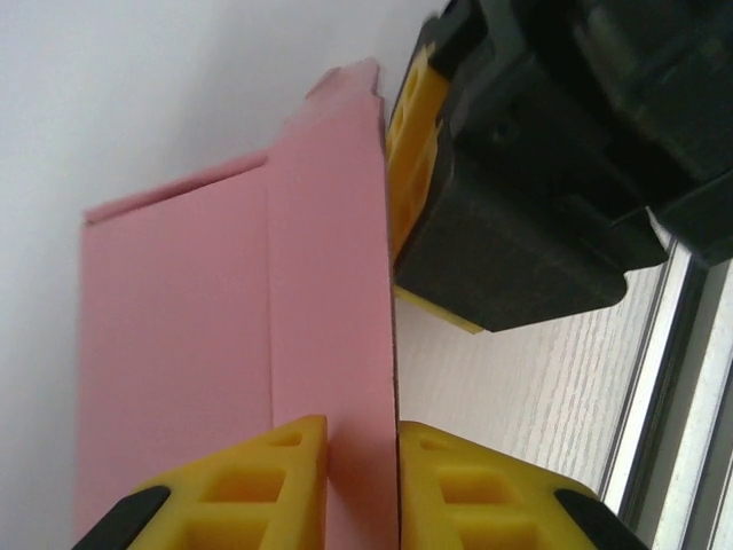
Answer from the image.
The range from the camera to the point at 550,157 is eight centimetres.
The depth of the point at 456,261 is ten centimetres.
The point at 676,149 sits six centimetres from the camera.
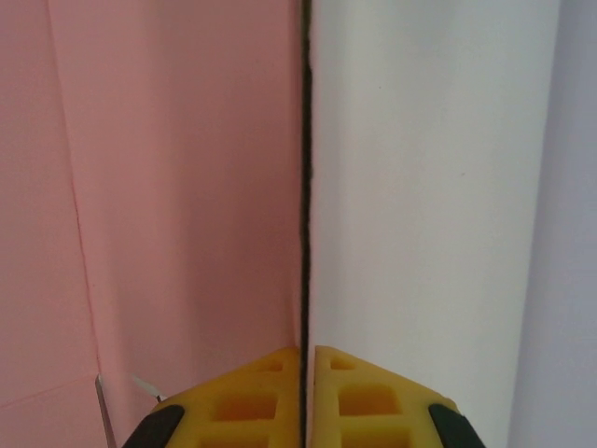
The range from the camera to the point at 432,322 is thirty centimetres.
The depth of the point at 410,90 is twenty-four centimetres.
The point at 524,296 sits forty-two centimetres from the camera.
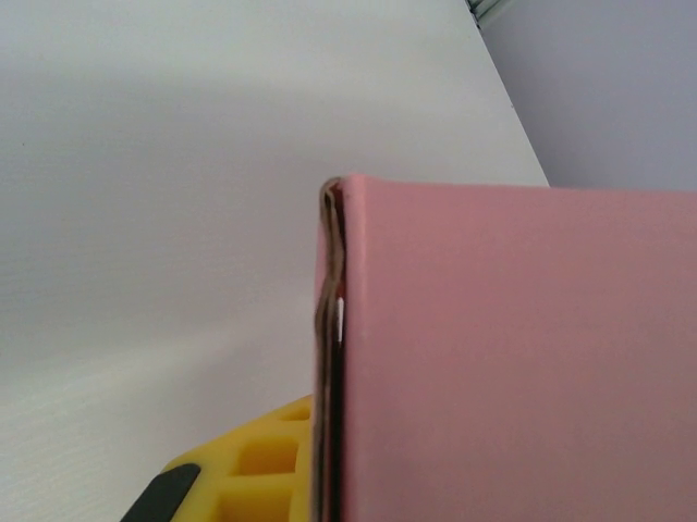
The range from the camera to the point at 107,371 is nineteen centimetres.
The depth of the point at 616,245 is six centimetres.
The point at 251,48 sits thirty-two centimetres from the camera.
